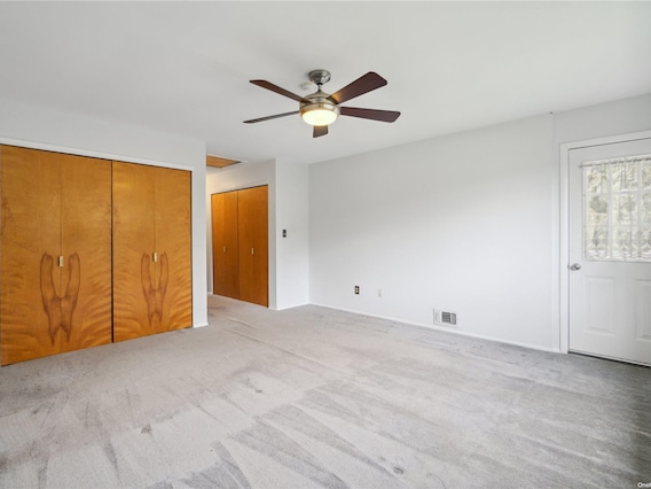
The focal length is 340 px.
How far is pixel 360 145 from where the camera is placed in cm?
474

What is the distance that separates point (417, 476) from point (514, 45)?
8.76 ft

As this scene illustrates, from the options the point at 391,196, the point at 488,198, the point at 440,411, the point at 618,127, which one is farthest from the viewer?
the point at 391,196

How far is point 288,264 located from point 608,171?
416 centimetres

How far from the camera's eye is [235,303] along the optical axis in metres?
5.99

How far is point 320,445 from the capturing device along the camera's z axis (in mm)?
1985

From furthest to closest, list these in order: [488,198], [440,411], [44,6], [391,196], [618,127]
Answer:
[391,196]
[488,198]
[618,127]
[440,411]
[44,6]

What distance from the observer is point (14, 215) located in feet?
10.2

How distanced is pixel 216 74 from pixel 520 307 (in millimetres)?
3770

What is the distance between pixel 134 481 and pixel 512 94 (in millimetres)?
3898

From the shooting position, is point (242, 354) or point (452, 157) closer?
point (242, 354)

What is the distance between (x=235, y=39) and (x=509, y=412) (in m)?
3.07

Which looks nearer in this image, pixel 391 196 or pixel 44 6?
pixel 44 6

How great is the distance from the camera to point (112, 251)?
148 inches

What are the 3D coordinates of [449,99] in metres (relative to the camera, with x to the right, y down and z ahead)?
(1.13, -1.33, 3.19)

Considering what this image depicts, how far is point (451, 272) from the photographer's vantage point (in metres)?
4.33

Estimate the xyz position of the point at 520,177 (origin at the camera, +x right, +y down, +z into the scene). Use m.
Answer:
(2.11, -0.73, 3.80)

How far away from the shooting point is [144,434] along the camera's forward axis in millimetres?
2057

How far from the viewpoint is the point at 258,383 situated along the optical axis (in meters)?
2.77

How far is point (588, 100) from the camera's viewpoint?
329cm

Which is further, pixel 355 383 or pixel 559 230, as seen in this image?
pixel 559 230

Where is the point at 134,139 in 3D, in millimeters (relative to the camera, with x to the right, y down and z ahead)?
(-2222, -1219, 3893)

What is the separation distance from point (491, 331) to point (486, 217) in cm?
131
